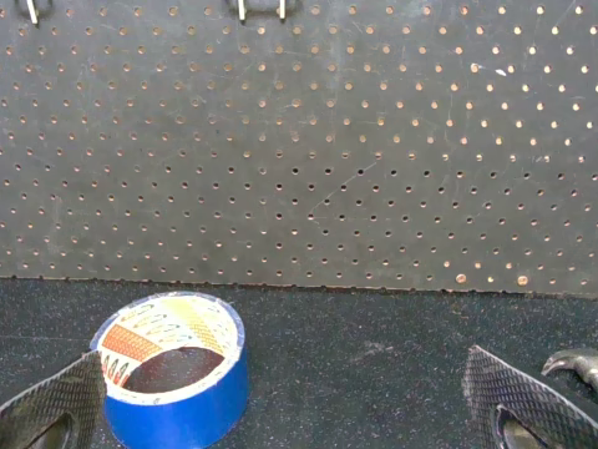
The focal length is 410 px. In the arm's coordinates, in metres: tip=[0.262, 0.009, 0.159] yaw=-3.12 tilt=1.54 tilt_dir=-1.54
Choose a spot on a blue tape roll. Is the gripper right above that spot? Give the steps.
Blue tape roll: pixel (181, 405)
Spot straight below the gripper: below the image
Offset right in the image ≈ -0.056 m
Offset up in the image ≈ 0.063 m
Image right, in the arm's axes = (cos(yaw), sin(yaw)) = (cos(-3.12), sin(-3.12)) = (-1.000, -0.022)
Image up, in the arm's axes = (-sin(yaw), cos(yaw)) = (0.022, -1.000)
Move = offset right * image right + offset up * image up = -0.056 * (-1.000, -0.022) + 0.063 * (0.022, -1.000) = (0.057, -0.062) m
Target = tip + move = (0.262, 0.009) + (0.057, -0.062) = (0.319, -0.053) m
Length of the move = sqrt(0.057^2 + (-0.062)^2) = 0.084 m
Lined up (within 0.02 m)? 0.084 >= 0.02, so no
